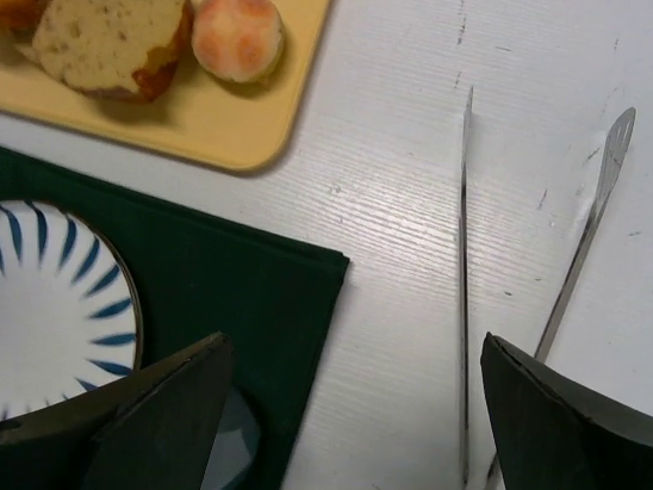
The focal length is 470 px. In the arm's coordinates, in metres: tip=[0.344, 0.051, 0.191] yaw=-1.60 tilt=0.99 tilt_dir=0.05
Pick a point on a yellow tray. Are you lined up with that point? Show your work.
Yellow tray: at (234, 128)
Where the gripper would land if lowered straight down: (396, 341)
Gap right in the image ≈ -0.122 m
Gap up in the image ≈ 0.157 m
Image right, in the arm's axes = (cos(yaw), sin(yaw)) = (cos(-1.60), sin(-1.60)) = (-0.029, -1.000)
Image up, in the arm's axes = (-sin(yaw), cos(yaw)) = (1.000, -0.029)
Move = gap right · image right + gap up · image up = -0.122 · (-0.029, -1.000) + 0.157 · (1.000, -0.029) = (0.161, 0.117) m
Target = tip + move = (0.344, 0.051) + (0.161, 0.117) = (0.505, 0.168) m
Length of the move = √(0.161² + 0.117²) = 0.199 m
Lined up (within 0.02 m)? 0.199 ≥ 0.02, so no
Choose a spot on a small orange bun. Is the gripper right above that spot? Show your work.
Small orange bun: at (236, 32)
Where the gripper would land if lowered straight down: (396, 341)
Gap right in the image ≈ -0.105 m
Gap up in the image ≈ 0.205 m
Image right, in the arm's axes = (cos(yaw), sin(yaw)) = (cos(-1.60), sin(-1.60)) = (-0.029, -1.000)
Image up, in the arm's axes = (-sin(yaw), cos(yaw)) = (1.000, -0.029)
Move = gap right · image right + gap up · image up = -0.105 · (-0.029, -1.000) + 0.205 · (1.000, -0.029) = (0.208, 0.099) m
Target = tip + move = (0.344, 0.051) + (0.208, 0.099) = (0.552, 0.150) m
Length of the move = √(0.208² + 0.099²) = 0.230 m
Lined up (within 0.02 m)? 0.230 ≥ 0.02, so no
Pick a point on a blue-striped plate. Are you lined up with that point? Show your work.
Blue-striped plate: at (67, 309)
Where the gripper would land if lowered straight down: (396, 341)
Gap right in the image ≈ -0.243 m
Gap up in the image ≈ 0.021 m
Image right, in the arm's axes = (cos(yaw), sin(yaw)) = (cos(-1.60), sin(-1.60)) = (-0.029, -1.000)
Image up, in the arm's axes = (-sin(yaw), cos(yaw)) = (1.000, -0.029)
Move = gap right · image right + gap up · image up = -0.243 · (-0.029, -1.000) + 0.021 · (1.000, -0.029) = (0.028, 0.242) m
Target = tip + move = (0.344, 0.051) + (0.028, 0.242) = (0.372, 0.293) m
Length of the move = √(0.028² + 0.242²) = 0.244 m
Lined up (within 0.02 m)? 0.244 ≥ 0.02, so no
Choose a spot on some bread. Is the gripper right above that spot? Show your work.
Bread: at (109, 48)
Where the gripper would land if lowered straight down: (396, 341)
Gap right in the image ≈ -0.191 m
Gap up in the image ≈ 0.194 m
Image right, in the arm's axes = (cos(yaw), sin(yaw)) = (cos(-1.60), sin(-1.60)) = (-0.029, -1.000)
Image up, in the arm's axes = (-sin(yaw), cos(yaw)) = (1.000, -0.029)
Move = gap right · image right + gap up · image up = -0.191 · (-0.029, -1.000) + 0.194 · (1.000, -0.029) = (0.200, 0.185) m
Target = tip + move = (0.344, 0.051) + (0.200, 0.185) = (0.544, 0.236) m
Length of the move = √(0.200² + 0.185²) = 0.272 m
Lined up (within 0.02 m)? 0.272 ≥ 0.02, so no
